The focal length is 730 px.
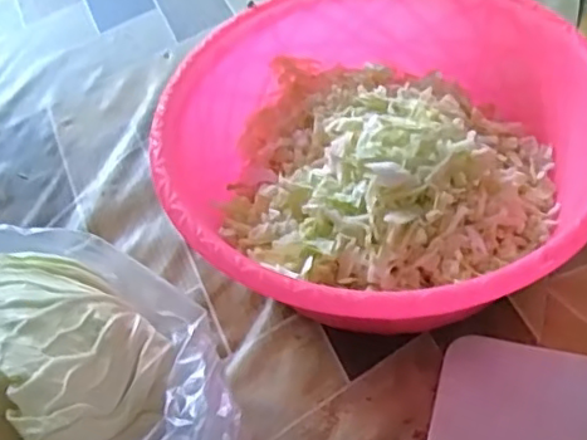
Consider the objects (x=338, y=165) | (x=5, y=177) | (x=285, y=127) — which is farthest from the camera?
(x=5, y=177)

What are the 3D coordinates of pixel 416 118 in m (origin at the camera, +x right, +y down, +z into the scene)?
(0.069, -0.056, 0.407)

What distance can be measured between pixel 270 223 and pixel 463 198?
0.102 meters

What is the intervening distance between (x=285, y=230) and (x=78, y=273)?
0.360 feet

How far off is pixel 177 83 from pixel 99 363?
0.165 meters

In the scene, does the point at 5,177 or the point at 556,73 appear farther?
the point at 5,177

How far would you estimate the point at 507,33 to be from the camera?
0.443 m

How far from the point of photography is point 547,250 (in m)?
0.319

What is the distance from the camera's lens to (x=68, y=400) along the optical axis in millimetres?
313

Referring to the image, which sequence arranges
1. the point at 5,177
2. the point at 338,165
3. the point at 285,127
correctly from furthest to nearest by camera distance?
the point at 5,177
the point at 285,127
the point at 338,165

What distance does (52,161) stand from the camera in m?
0.519

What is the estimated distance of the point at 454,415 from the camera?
0.359 m

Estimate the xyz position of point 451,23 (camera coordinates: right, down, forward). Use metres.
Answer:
(0.101, -0.123, 0.464)

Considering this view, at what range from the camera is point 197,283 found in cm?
44.0

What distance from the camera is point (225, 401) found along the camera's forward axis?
0.338 meters

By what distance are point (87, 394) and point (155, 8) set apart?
0.385 metres

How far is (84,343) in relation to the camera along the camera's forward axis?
0.341 metres

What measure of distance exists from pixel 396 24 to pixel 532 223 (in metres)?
0.165

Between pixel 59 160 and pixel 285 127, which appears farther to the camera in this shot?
pixel 59 160

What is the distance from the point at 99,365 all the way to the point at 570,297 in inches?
10.00

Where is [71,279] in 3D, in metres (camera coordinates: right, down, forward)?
(-0.112, 0.031, 0.378)

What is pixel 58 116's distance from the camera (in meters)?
0.548
